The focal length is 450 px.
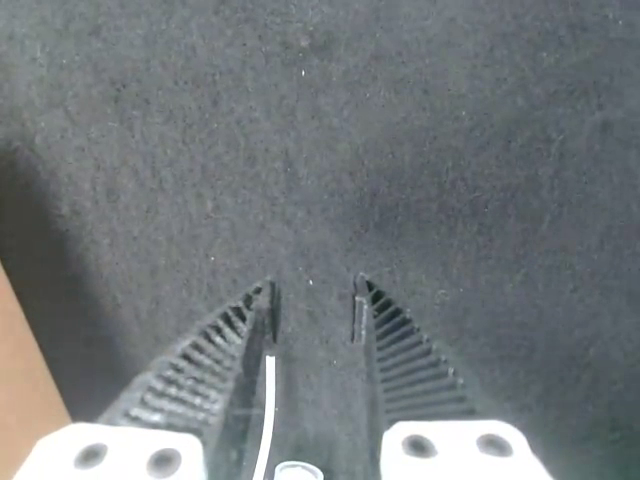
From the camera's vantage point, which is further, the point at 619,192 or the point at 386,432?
the point at 619,192

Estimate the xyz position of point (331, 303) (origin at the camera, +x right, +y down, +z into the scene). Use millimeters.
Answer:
(7, 26, 170)

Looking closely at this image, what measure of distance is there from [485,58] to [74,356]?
0.634 feet

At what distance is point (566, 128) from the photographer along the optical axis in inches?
6.36

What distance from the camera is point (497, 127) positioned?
0.164m

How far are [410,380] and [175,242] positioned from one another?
0.368ft

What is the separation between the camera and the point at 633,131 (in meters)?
0.159

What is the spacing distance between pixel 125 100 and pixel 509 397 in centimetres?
18.3

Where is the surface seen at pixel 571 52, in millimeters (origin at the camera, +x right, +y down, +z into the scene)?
(92, -65, 162)

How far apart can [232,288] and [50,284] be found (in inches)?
2.92

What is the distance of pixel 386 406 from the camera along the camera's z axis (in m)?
0.092

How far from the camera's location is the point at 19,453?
156 millimetres

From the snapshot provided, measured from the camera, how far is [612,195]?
16.0cm

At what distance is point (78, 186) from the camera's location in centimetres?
18.1

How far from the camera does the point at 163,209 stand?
177mm

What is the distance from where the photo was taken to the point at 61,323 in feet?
0.592

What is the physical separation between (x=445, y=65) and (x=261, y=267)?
0.101 m

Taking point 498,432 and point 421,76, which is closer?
point 498,432

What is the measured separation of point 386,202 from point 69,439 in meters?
0.124

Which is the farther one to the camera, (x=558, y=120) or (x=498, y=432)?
(x=558, y=120)

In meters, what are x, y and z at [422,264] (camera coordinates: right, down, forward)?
(0.040, 0.011, 0.167)
